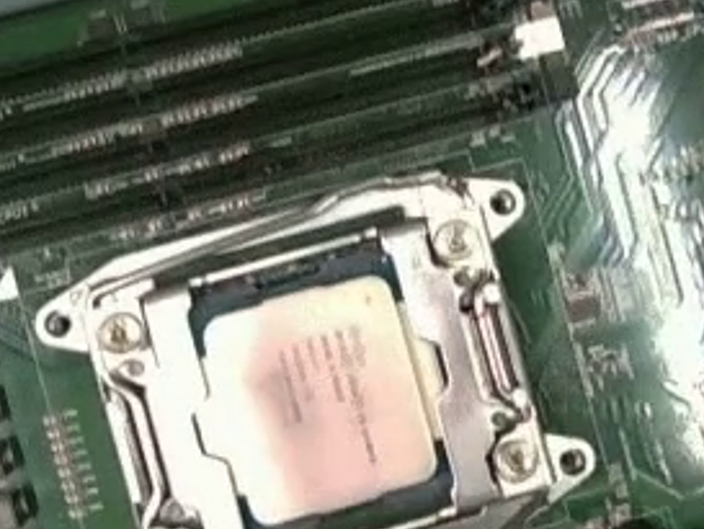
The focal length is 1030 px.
| pixel (346, 316) z-depth (cm) | 20 |
| depth at pixel (506, 401) (cm) | 21 |
| depth of pixel (522, 39) (cm) | 20 |
